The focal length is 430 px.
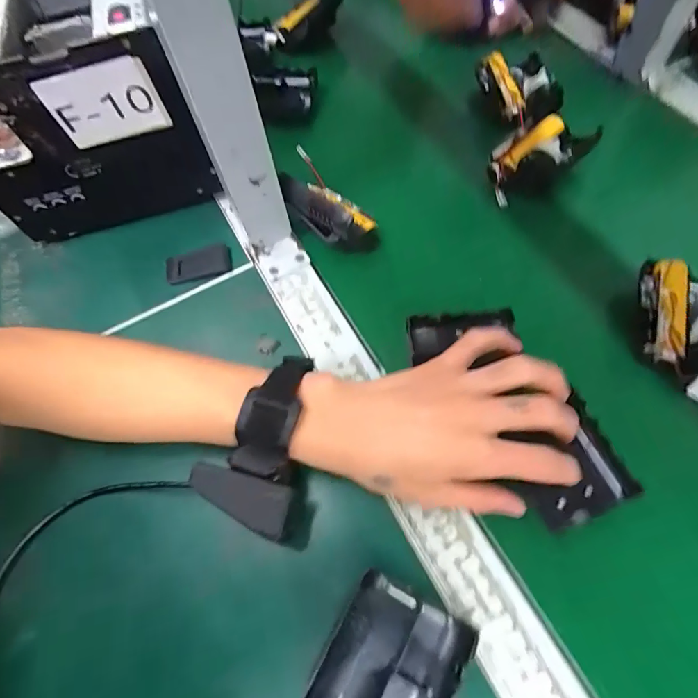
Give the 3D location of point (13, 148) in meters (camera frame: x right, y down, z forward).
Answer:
(-0.263, -0.157, 0.342)

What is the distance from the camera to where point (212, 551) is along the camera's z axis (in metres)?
0.313

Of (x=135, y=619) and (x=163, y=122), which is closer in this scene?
(x=135, y=619)

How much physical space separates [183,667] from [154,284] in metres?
0.297

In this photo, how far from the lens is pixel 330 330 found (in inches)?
13.67

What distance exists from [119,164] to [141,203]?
0.044 metres

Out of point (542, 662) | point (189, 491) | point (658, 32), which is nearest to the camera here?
point (542, 662)

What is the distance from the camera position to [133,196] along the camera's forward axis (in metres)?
0.384

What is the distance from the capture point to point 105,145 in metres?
0.334

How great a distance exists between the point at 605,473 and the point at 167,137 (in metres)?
0.402

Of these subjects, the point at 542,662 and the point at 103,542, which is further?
the point at 103,542

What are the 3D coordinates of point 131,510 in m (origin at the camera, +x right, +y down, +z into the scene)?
(-0.152, 0.113, 0.304)

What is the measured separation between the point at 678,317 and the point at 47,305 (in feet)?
1.673

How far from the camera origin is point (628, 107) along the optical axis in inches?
20.19

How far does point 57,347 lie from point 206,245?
0.153m

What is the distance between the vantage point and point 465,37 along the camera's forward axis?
0.496 meters

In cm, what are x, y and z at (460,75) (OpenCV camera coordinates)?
(13.7, -33.5, 52.5)

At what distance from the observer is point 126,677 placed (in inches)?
11.04

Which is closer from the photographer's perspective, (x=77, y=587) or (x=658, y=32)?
(x=77, y=587)

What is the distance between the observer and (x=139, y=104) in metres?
0.321

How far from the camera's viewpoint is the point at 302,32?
49.8 centimetres

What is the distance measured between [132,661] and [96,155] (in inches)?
14.36

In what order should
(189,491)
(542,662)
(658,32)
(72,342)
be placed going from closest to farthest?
(542,662) → (72,342) → (189,491) → (658,32)
